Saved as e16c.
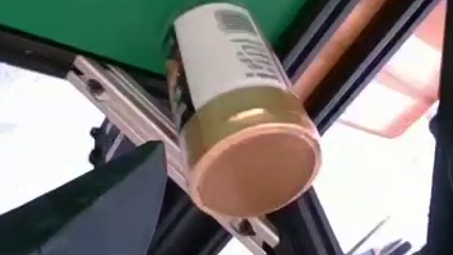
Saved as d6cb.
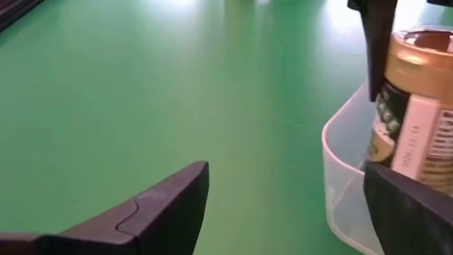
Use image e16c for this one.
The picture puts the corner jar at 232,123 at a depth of 18 cm.
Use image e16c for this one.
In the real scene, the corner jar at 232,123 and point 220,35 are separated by 6 cm, point to point.
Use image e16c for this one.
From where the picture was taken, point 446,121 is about 15 cm away.
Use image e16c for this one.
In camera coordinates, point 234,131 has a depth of 18 cm.
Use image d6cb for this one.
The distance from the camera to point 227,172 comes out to 25 cm.
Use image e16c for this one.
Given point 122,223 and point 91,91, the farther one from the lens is point 91,91.
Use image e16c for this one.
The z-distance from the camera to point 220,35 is 21 cm.
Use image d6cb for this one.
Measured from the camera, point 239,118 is 29 cm away.
